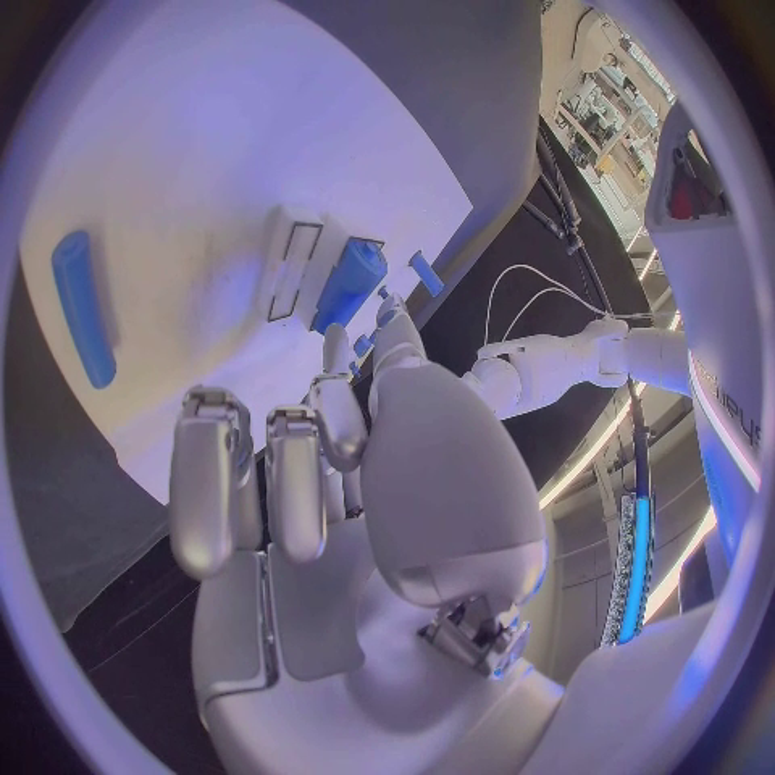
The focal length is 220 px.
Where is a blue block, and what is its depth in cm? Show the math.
Location: (349, 283)
Opposite edges: (330, 276), (367, 296)
Apparent size = √((367 − 330)² + (296 − 276)²) = 42 px
Physical size ≈ 2.5 cm
Depth = focal length × physical size / apparent size = 220 × 2.5 / 42 = 13.1 cm
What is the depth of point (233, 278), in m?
0.091
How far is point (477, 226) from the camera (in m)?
0.341
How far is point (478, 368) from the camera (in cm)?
33.4
